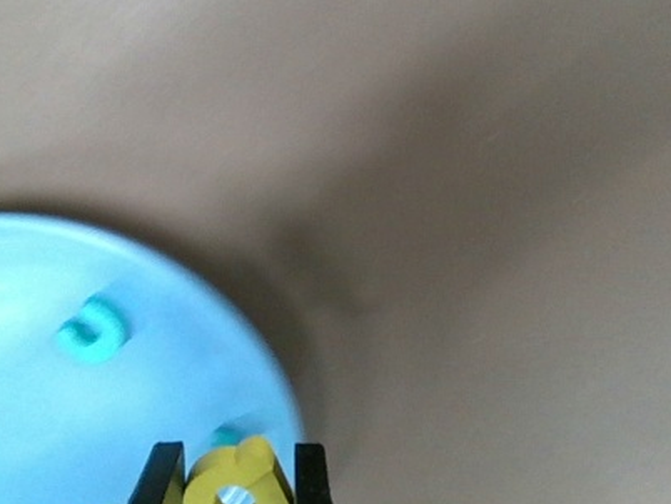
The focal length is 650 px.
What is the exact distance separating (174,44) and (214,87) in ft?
0.061

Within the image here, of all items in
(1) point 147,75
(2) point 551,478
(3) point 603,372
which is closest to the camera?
(1) point 147,75

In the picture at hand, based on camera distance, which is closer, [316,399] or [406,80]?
[406,80]

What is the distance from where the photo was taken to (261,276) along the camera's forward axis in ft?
0.783

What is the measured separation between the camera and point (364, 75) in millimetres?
212

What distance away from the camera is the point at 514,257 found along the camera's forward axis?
9.55 inches

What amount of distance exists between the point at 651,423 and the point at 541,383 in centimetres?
5.1

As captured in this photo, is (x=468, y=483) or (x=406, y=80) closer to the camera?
(x=406, y=80)

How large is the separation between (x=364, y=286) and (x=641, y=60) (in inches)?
4.67

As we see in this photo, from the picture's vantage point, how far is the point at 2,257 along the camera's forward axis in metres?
0.222

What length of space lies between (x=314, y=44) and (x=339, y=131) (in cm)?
3.0

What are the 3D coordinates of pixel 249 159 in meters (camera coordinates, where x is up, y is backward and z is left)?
(0.032, -0.220, 0.030)

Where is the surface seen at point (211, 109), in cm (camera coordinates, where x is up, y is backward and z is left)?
(4.8, -21.3, 4.2)

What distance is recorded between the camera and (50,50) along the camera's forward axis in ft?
0.660

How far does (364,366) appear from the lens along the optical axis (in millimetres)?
258

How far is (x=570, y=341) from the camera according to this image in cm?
25.8

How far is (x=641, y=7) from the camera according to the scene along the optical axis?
209 millimetres

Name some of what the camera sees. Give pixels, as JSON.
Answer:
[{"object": "teal scrap", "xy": [229, 438]}]
